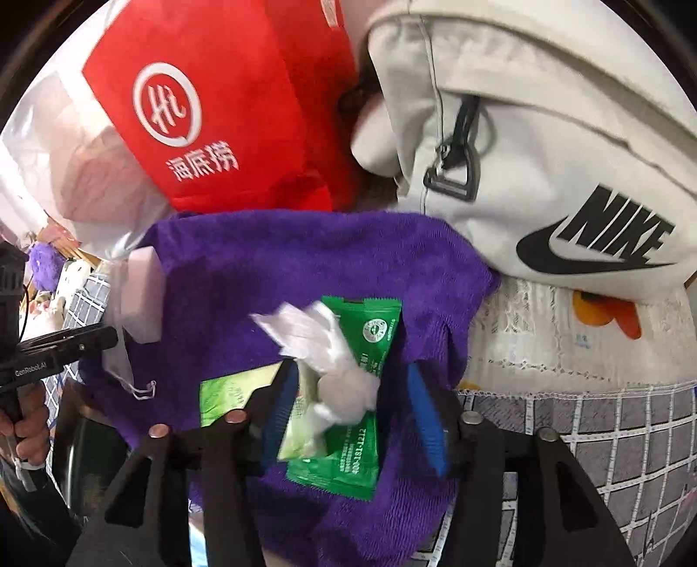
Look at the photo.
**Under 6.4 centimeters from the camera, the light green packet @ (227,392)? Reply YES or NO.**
NO

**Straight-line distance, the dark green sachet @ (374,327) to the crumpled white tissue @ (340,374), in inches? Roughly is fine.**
2

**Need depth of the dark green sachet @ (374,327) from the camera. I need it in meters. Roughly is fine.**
0.17

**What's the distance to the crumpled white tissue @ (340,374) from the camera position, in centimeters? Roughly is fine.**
13

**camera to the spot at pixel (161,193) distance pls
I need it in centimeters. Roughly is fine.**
26

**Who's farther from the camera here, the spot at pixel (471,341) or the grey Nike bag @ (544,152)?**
spot at pixel (471,341)

